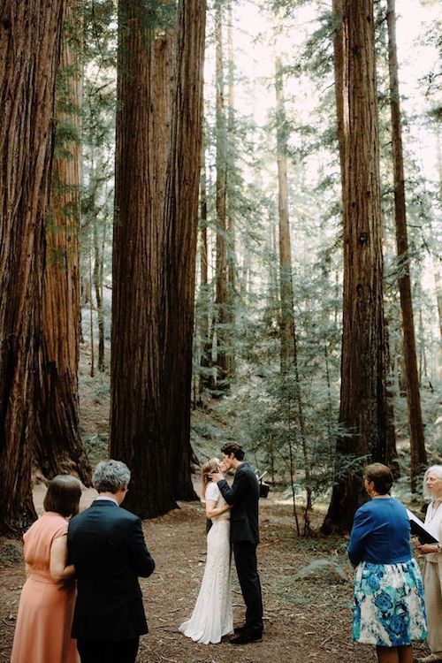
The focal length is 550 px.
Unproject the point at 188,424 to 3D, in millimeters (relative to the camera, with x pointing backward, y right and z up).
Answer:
(-10227, -599, -1732)

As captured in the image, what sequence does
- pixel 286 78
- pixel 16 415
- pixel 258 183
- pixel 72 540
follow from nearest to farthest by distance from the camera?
pixel 72 540 < pixel 16 415 < pixel 286 78 < pixel 258 183

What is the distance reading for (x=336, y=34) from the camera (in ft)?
34.8

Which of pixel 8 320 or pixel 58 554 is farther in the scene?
pixel 8 320

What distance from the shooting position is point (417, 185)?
11438mm

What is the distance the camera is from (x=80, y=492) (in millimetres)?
3195

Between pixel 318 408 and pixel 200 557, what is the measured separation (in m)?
2.89

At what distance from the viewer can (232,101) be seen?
75.2ft

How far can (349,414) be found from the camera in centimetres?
807

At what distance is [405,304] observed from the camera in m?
11.3

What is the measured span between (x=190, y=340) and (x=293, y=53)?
28.7 feet

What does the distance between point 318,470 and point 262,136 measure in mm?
17147

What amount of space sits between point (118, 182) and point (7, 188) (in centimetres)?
509

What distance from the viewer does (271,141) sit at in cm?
2727

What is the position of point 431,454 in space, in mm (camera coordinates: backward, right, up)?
(-15078, 5774, -3378)

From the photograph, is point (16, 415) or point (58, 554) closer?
point (58, 554)

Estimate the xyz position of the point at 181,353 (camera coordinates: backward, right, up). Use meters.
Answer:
(-10.07, -0.72, -0.40)

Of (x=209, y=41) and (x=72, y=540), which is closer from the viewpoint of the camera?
(x=72, y=540)

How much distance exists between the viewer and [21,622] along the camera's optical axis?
304cm

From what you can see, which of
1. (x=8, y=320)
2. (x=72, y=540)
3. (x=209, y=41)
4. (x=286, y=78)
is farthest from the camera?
(x=209, y=41)

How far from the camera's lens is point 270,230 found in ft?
126

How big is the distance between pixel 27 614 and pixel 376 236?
6892mm

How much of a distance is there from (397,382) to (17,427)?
13291 mm
